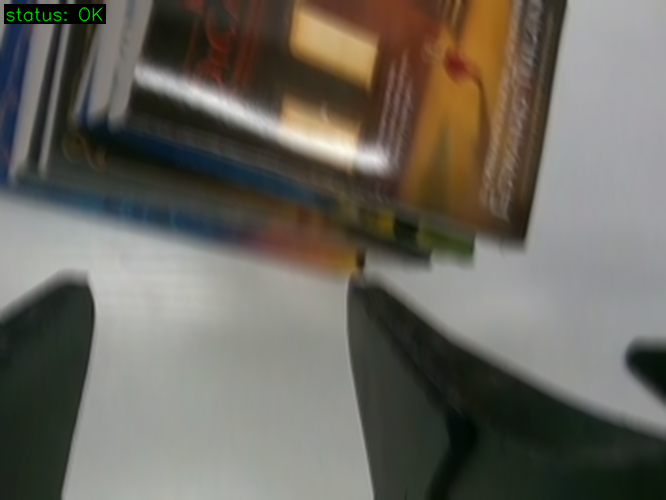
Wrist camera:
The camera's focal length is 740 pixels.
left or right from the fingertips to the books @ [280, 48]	Right.
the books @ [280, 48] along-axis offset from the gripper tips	130 mm.
